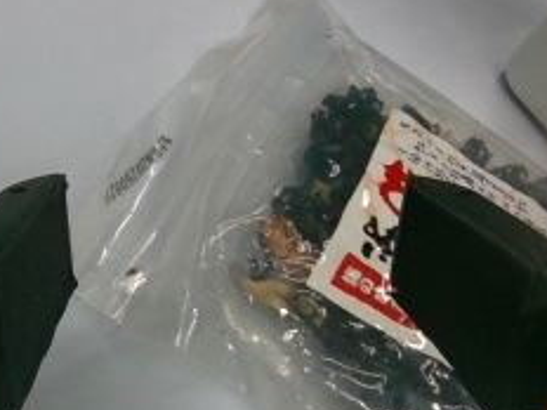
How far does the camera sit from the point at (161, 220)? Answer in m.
~0.158m
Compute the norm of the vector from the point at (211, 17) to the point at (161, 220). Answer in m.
~0.117m
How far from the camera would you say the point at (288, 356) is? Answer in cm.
~14.8cm
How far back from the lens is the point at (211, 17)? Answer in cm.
~23.3cm
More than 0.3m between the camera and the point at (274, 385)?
nope
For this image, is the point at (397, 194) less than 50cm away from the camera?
yep
